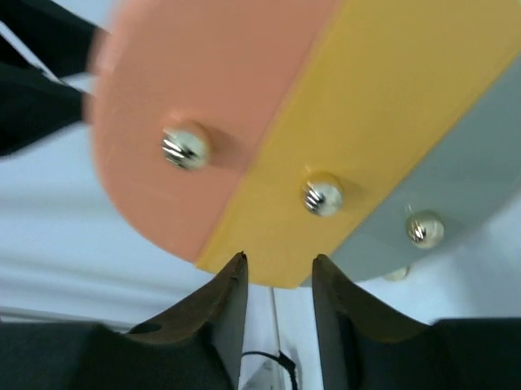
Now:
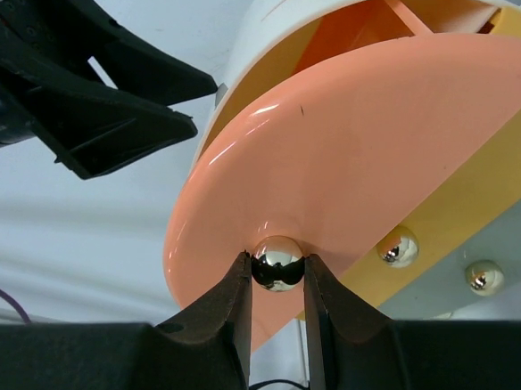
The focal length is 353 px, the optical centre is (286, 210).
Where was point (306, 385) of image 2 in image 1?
[278, 355]
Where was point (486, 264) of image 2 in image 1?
[426, 214]
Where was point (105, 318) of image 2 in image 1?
[84, 303]
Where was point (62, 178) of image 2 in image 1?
[17, 161]
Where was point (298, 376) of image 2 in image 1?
[272, 347]
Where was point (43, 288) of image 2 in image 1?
[15, 276]
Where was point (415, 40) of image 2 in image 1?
out of view
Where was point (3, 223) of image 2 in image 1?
out of view
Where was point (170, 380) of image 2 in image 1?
on the gripper
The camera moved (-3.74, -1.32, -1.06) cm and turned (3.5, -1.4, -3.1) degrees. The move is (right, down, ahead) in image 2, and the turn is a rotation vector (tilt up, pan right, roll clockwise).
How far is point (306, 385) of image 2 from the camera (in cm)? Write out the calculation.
Same point in image 1: (278, 355)
Lens distortion: small
With the camera's turn undone = (278, 355) rotated by (-3.5, 1.4, 3.1) degrees = (278, 380)
Shift in x = 278 - 306 = -28 px
Pixels from centre = 278 - 286 = -8 px
Depth = (focal length * move right - pixels from centre * move ahead) / shift = (353 * (-3.74) - (-8) * (-1.06)) / (-28) = (-1320.22 - 8.48) / (-28) = -1328.7 / (-28) = 47.5 cm
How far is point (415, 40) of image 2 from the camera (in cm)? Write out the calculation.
Same point in image 1: out of view, so can't triangulate
Estimated depth ~ 10.2 cm
